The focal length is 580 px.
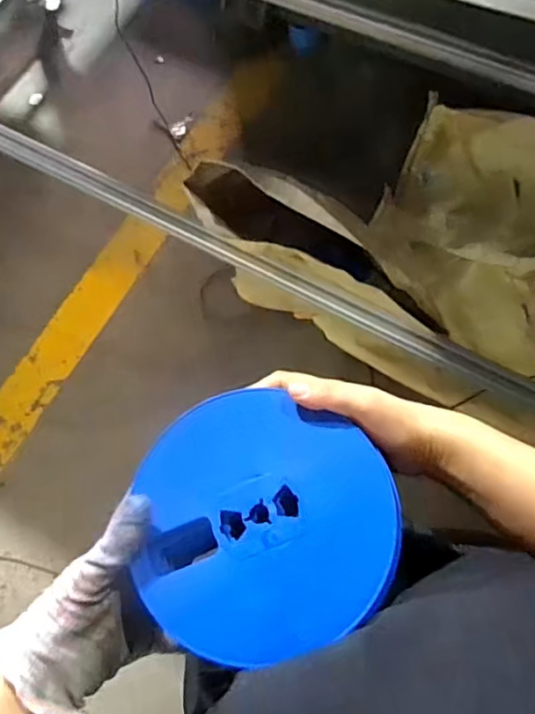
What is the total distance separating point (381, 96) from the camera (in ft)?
5.747

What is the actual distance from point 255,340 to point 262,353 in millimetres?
39

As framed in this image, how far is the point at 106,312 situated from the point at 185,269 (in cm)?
24.1

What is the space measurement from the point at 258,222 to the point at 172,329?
0.381 m

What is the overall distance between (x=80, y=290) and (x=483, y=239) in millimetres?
1109

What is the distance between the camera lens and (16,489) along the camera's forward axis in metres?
1.474

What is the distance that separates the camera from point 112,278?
1622mm

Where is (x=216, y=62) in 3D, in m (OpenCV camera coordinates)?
(-0.178, -1.017, 2.000)

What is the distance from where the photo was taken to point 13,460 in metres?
1.490

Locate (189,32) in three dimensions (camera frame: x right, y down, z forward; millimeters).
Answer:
(-264, -1102, 1960)

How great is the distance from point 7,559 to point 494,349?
4.321 feet

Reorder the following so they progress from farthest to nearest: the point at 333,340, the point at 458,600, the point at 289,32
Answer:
the point at 289,32, the point at 333,340, the point at 458,600

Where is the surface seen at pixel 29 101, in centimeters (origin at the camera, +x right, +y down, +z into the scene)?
(-76.0, -81.5, 185.5)

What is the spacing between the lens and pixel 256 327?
1.533 meters

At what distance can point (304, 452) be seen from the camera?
40.0 centimetres

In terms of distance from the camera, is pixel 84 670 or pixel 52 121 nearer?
pixel 84 670

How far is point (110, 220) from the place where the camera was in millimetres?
1790

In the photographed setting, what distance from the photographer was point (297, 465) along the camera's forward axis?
397 millimetres

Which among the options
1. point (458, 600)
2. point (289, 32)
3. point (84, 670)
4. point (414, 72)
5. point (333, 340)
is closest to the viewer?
point (458, 600)

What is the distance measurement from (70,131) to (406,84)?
1048 mm

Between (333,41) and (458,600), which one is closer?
(458,600)

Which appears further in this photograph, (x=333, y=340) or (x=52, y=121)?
(x=52, y=121)

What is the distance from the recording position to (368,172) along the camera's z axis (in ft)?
6.302
